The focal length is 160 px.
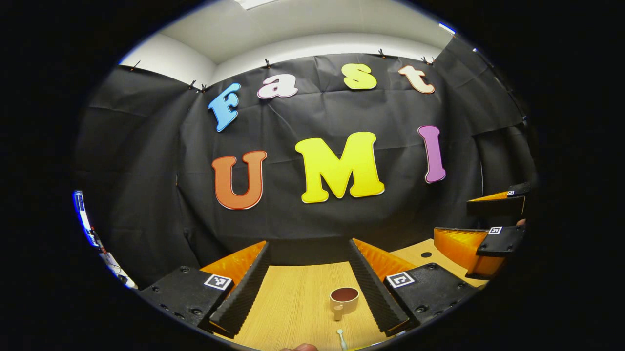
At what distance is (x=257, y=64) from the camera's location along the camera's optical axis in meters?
1.01

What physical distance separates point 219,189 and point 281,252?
551 millimetres

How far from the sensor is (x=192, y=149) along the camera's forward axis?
33.34 inches

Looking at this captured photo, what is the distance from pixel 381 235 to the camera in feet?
2.46

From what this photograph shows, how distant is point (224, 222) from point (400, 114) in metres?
1.31

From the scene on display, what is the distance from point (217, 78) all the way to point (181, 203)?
4.457 feet

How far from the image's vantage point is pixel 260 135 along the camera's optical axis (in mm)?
833

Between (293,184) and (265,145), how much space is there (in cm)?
29.6

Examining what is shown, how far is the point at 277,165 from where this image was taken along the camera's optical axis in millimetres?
803

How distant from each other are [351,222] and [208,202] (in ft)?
2.82

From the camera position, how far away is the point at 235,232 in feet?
2.62

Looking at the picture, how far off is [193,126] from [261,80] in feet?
2.08

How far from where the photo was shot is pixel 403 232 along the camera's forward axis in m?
0.74

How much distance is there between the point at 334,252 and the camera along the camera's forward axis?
2.498 feet

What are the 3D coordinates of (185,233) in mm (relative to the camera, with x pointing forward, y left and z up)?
(793, 910, -458)

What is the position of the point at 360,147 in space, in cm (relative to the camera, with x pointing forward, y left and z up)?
(77.8, -25.7, 18.4)

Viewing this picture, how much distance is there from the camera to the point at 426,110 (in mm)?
756

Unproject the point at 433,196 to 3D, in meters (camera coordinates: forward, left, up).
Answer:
(0.737, -0.751, -0.128)
